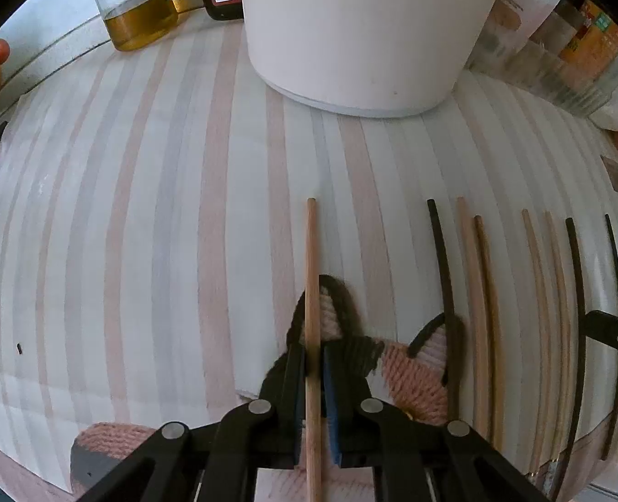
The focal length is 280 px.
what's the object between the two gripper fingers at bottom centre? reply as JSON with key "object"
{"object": "thin wooden stick"}
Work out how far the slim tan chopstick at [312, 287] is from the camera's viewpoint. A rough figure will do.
The camera is 13 centimeters from the slim tan chopstick at [312, 287].
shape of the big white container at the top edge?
round, like a cylinder
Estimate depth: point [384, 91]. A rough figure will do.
About 13 centimeters from the camera.
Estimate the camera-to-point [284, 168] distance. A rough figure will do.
15 centimeters.
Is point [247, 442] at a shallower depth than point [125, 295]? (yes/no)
yes
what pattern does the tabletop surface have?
It has muted pink and grey stripes on an off-white background.
